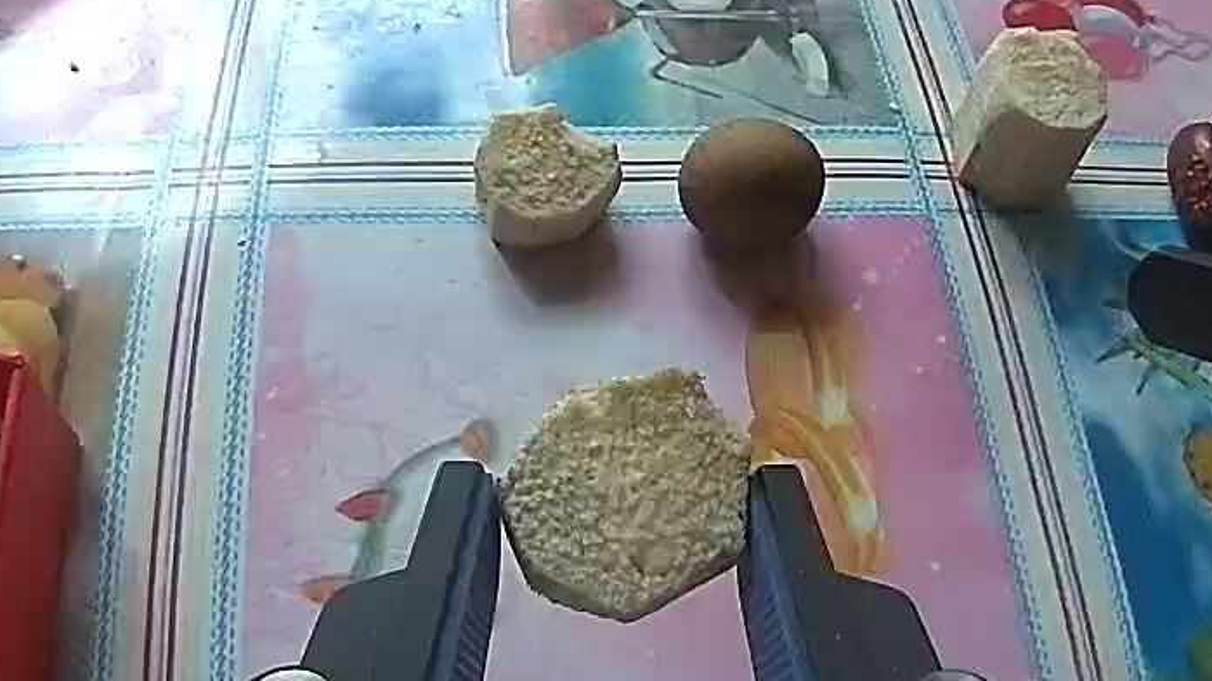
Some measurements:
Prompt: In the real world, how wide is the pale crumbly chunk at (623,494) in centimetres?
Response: The pale crumbly chunk at (623,494): about 2.9 centimetres.

